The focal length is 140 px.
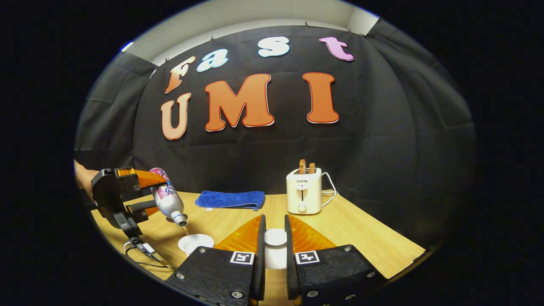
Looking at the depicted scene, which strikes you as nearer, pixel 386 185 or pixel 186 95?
pixel 386 185

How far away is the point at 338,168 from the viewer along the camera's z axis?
0.61m

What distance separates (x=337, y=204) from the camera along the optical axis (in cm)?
46.4

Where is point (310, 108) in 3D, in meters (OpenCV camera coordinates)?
(0.176, -0.255, 0.581)

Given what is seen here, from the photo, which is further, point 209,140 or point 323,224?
point 209,140

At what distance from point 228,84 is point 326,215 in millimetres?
834

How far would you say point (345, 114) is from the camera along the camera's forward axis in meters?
0.55

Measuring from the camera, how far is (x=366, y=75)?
1.532ft

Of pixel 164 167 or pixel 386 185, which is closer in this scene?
pixel 386 185

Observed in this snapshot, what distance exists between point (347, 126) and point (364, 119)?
0.347ft

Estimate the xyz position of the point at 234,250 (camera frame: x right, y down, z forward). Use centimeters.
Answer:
(-2.8, 7.8, 7.5)

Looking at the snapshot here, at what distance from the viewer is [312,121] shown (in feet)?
1.93

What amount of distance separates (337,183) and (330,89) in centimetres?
53.7

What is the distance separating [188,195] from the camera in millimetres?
700

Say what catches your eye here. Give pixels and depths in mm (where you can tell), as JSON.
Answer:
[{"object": "pale ceiling", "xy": [255, 17]}, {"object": "blue cloth", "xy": [230, 199], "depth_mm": 606}, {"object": "toaster", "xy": [303, 196], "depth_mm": 420}, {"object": "wooden table", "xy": [361, 238], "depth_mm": 222}, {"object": "white lid", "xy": [275, 238]}, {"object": "black cloth wall", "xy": [383, 140], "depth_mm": 467}]

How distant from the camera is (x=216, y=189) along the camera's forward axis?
2.332ft

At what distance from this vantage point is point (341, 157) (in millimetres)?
598

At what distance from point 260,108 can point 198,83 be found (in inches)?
19.09
